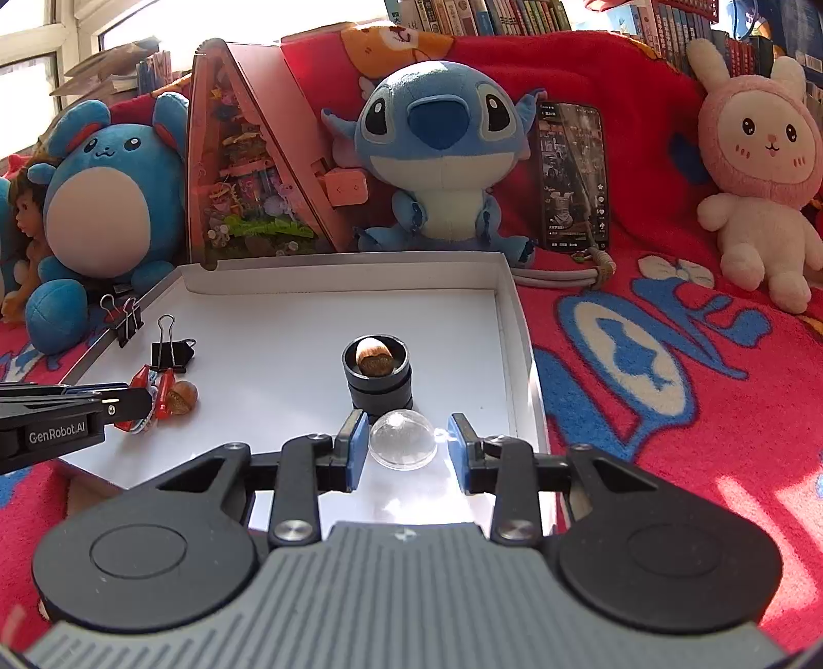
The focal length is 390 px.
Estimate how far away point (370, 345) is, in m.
0.188
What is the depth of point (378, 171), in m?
0.314
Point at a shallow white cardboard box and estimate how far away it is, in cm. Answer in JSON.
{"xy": [272, 326], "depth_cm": 28.0}
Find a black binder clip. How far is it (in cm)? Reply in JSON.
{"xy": [170, 354], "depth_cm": 23.7}
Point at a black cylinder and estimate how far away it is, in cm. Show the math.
Position in the image: (378, 395)
Edges: (348, 384), (411, 368)
Span in the image = sqrt((411 - 348)**2 + (384 - 368)**2) = 65 px
True span ~ 3.2 cm
Distance = focal length * true span / span in the image = 390 * 3.2 / 65 = 19.2 cm
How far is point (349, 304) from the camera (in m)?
0.296
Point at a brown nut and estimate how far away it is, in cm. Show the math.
Position in the image: (373, 356)
Edges: (357, 365), (388, 350)
Span in the image = sqrt((388 - 357)**2 + (365 - 350)**2) = 34 px
True span ~ 1.7 cm
Distance = focal length * true span / span in the image = 390 * 1.7 / 34 = 19.5 cm
